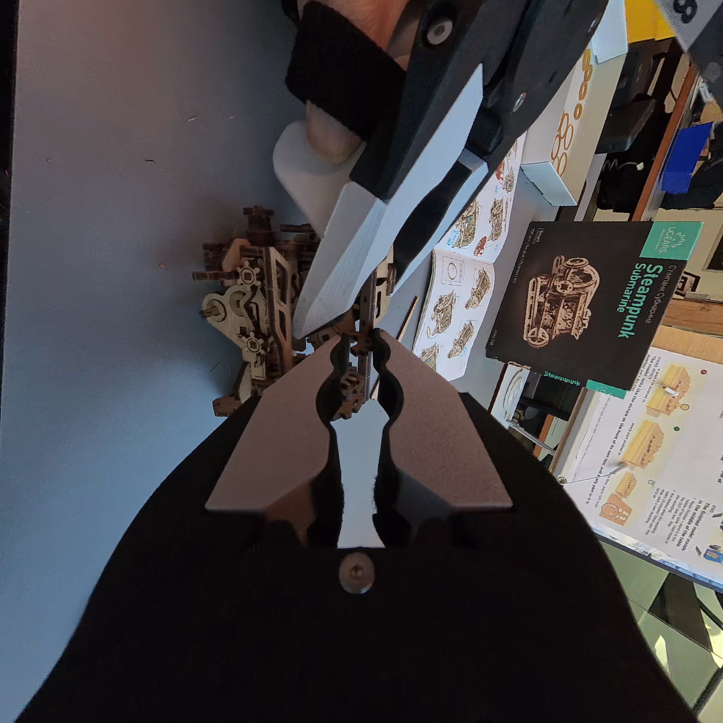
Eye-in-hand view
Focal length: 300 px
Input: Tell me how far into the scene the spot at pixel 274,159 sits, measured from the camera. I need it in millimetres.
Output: 114 millimetres
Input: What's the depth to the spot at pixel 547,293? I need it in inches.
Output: 16 inches
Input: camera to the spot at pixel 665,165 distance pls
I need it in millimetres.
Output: 1393 millimetres
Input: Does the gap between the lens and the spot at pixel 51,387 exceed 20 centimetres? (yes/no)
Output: no
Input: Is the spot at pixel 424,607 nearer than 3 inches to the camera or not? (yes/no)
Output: yes
